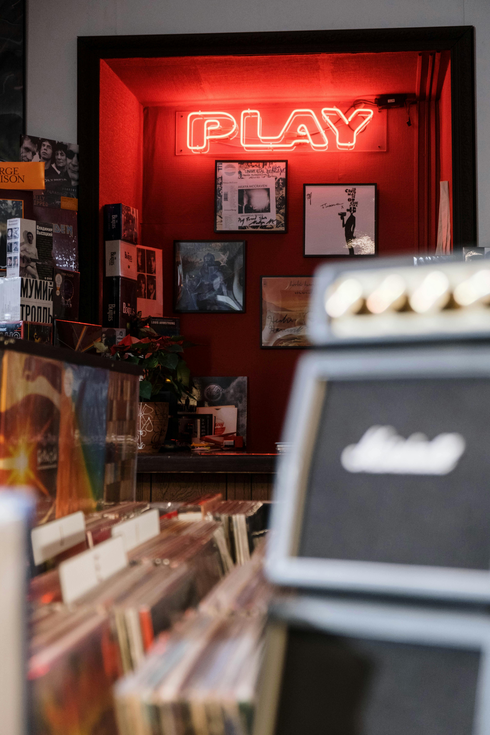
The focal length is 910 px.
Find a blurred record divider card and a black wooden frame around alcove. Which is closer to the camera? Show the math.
Blurred record divider card: at (91, 568), depth ≈ 173.8 cm
Black wooden frame around alcove: at (269, 46), depth ≈ 353.2 cm
Depths: 173.8 < 353.2
Closer to the camera: blurred record divider card
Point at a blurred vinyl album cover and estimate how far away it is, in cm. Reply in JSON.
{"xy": [223, 397], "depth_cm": 400.4}
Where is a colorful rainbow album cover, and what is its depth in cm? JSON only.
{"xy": [82, 439], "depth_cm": 201.2}
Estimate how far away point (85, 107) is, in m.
3.587
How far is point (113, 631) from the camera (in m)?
1.676
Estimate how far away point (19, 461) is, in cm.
187.0
